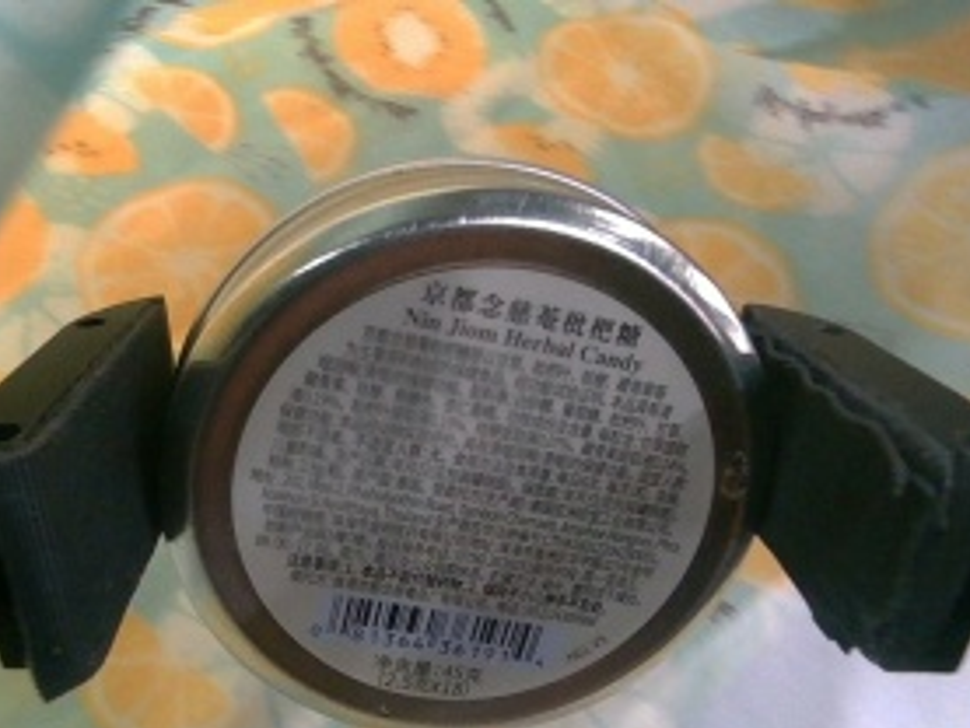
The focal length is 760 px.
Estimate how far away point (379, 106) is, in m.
0.21
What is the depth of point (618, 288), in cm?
8.2
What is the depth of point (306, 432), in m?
0.09
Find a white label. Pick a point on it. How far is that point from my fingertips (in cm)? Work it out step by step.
Where the fingertips would meet: at (432, 387), depth ≈ 10.8 cm
White label: at (474, 460), depth ≈ 9.0 cm
Ahead = object depth - fingertip depth = 9.0 - 10.8 = -1.8 cm
Right of the fingertips ≈ 0.4 cm
Down from the fingertips ≈ 0.9 cm
Total distance = √(ahead² + right² + down²) = √((-1.8)² + 0.4² + 0.9²) = 2.1 cm
